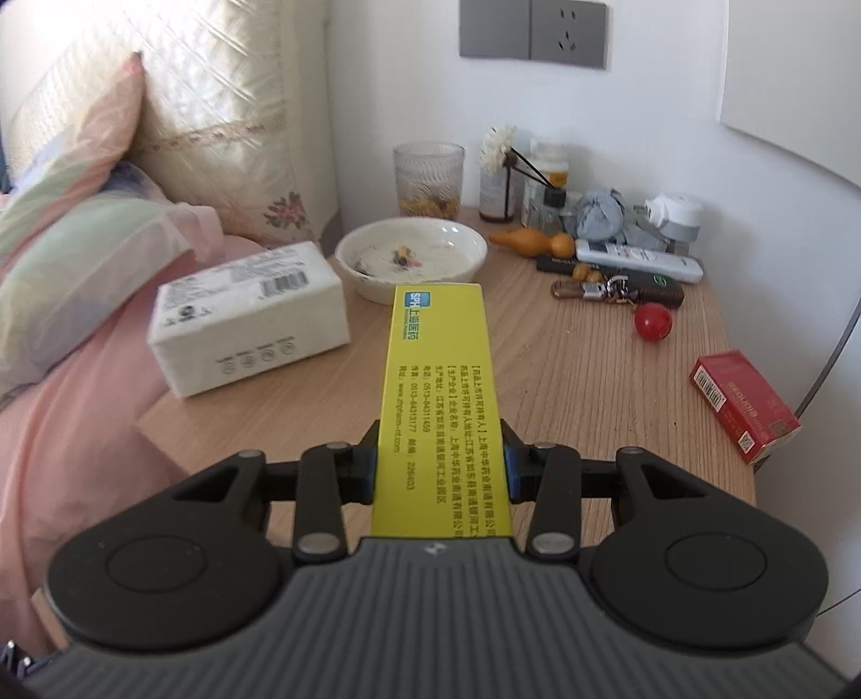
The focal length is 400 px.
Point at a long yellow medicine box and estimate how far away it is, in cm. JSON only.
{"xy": [439, 387], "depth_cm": 13.0}
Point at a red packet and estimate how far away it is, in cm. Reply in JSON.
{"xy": [746, 404], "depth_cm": 20.3}
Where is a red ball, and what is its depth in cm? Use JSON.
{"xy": [653, 320], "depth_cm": 27.8}
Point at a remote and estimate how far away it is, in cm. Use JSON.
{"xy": [641, 261], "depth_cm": 36.2}
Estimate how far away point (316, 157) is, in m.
0.49
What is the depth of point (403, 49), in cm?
41.8
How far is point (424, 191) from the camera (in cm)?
40.2
